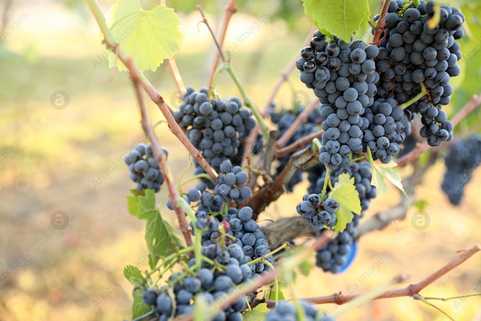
### Of the green grape leaf at (x=156, y=229) and point (x=417, y=60), which lies nearer to the camera?
1. the green grape leaf at (x=156, y=229)
2. point (x=417, y=60)
2.

### What depth does the camera see the ripe grape bunch at (x=340, y=92) at?
1. 0.436 meters
2. 0.128 meters
3. 0.236 meters
4. 0.070 meters
1.

### Depth reading at point (x=330, y=156)?
1. 0.443 meters
2. 0.202 meters
3. 0.974 meters
1.

